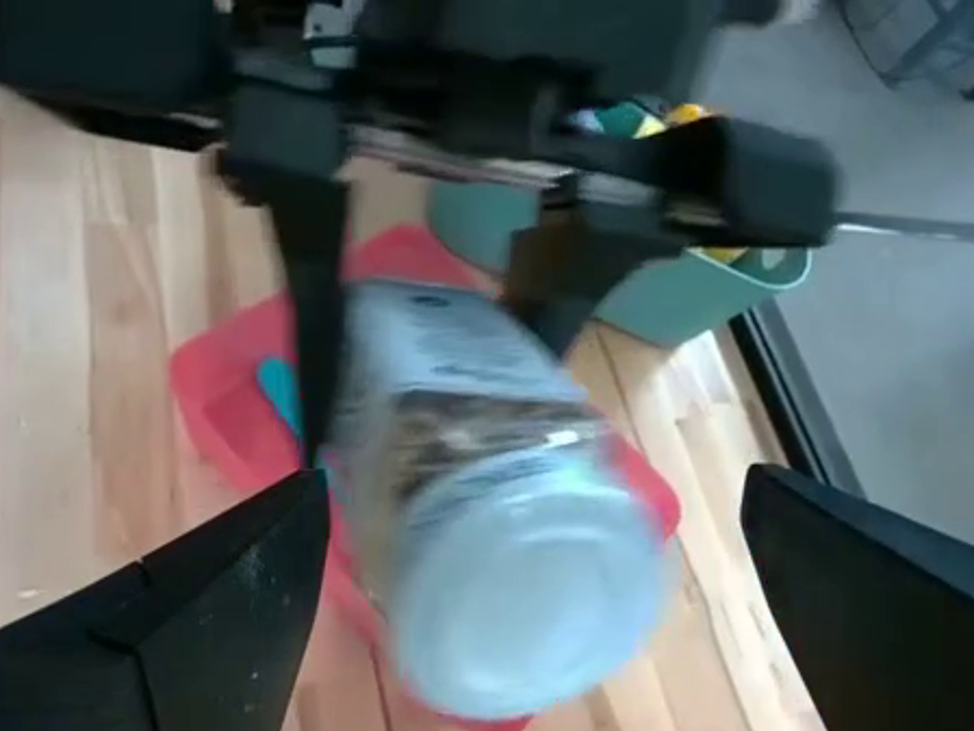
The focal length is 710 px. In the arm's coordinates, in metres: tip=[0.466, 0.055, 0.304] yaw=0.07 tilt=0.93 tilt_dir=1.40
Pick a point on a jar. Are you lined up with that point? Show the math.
Jar: pixel (491, 567)
Where the gripper would land if lowered vertically: (561, 511)
Gap right in the picture ≈ -0.010 m
Gap up in the picture ≈ -0.008 m
Picture right, in the arm's axes = (cos(yaw), sin(yaw)) = (cos(0.07), sin(0.07)) = (0.998, 0.070)
Picture up, in the arm's axes = (-sin(yaw), cos(yaw)) = (-0.070, 0.998)
Move = gap right * picture right + gap up * picture up = -0.010 * (0.998, 0.070) + (-0.008) * (-0.070, 0.998) = (-0.009, -0.009) m
Target = tip + move = (0.466, 0.055) + (-0.009, -0.009) = (0.457, 0.046) m
Distance to move = sqrt((-0.009)^2 + (-0.009)^2) = 0.013 m
Lined up (within 0.02 m)? 0.013 < 0.02, so yes
